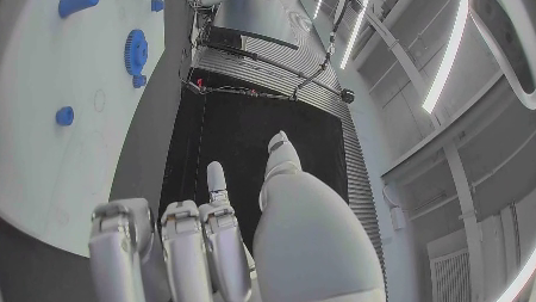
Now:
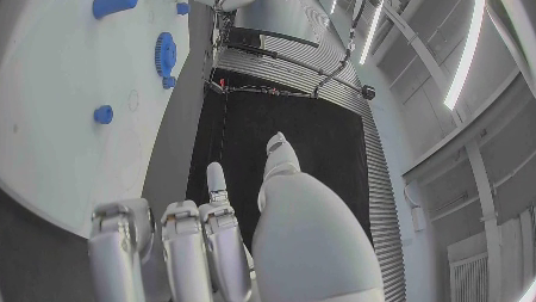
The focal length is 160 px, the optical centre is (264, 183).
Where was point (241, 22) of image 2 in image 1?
[222, 22]
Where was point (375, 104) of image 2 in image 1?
[355, 107]
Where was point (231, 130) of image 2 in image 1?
[209, 132]
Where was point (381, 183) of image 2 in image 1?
[360, 184]
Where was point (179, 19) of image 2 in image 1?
[152, 16]
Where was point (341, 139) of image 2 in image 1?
[320, 141]
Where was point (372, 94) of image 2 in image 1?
[351, 98]
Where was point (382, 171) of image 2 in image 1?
[361, 172]
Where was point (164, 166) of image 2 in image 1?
[135, 168]
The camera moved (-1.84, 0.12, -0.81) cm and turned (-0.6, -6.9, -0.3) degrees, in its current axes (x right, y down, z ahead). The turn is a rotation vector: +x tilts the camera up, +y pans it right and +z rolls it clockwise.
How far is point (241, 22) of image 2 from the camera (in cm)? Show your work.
In image 1: (222, 22)
Lens distortion: too large to triangulate
Depth by eye: about 53.3 cm
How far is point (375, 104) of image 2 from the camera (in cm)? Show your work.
In image 1: (355, 107)
Lens distortion: too large to triangulate
Depth by eye: about 192.5 cm
